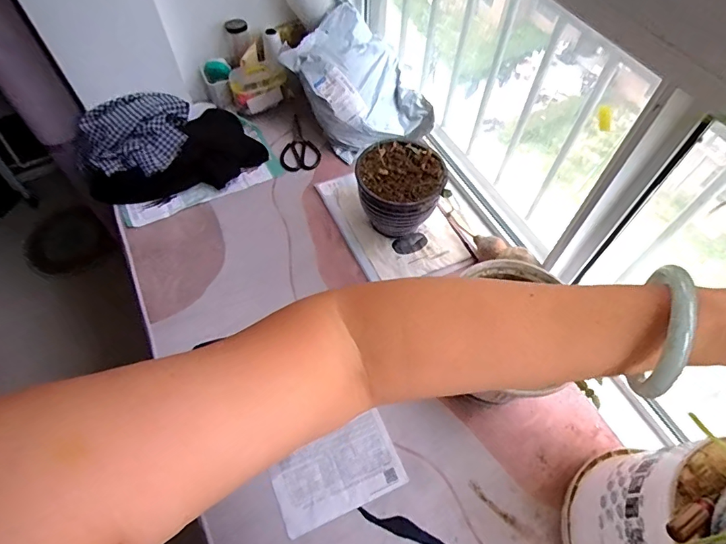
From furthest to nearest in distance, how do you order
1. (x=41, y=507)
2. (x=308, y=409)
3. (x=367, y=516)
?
1. (x=367, y=516)
2. (x=308, y=409)
3. (x=41, y=507)

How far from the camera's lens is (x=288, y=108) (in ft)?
3.97

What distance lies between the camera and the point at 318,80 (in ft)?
3.38

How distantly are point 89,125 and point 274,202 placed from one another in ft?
1.56

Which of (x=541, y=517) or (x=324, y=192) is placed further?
(x=324, y=192)

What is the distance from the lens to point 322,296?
286 millimetres

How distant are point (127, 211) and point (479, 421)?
0.88 meters

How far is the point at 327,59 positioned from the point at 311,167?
25.1 cm

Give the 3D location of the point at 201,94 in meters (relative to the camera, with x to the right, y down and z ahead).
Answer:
(-0.418, -0.460, 1.145)

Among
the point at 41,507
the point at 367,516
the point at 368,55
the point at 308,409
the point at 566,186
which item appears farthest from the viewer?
the point at 368,55

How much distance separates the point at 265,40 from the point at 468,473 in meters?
1.09

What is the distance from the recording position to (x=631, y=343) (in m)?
0.24

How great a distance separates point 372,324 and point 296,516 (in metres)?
0.57

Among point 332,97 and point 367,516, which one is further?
point 332,97

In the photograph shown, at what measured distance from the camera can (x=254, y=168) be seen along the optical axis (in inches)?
42.54

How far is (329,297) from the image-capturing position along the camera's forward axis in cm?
28.3

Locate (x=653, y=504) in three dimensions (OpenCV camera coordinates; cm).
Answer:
(34.2, 27.4, 52.0)

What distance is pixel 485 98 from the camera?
104.0 centimetres

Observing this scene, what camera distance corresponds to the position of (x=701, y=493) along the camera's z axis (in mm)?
493

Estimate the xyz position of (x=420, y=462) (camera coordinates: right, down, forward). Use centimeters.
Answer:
(9.6, 32.2, 74.4)

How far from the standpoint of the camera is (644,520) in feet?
1.71

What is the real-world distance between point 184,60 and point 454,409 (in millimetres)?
1280

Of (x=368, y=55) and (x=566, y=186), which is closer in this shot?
(x=566, y=186)
